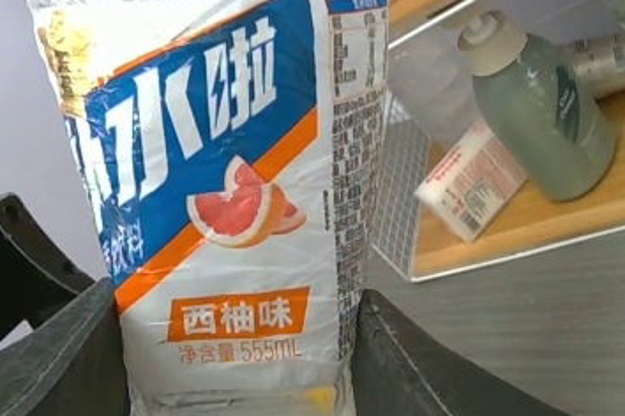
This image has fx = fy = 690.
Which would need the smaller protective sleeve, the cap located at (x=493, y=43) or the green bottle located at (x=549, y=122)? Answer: the cap
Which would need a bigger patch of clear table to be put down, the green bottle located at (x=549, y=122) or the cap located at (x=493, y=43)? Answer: the green bottle
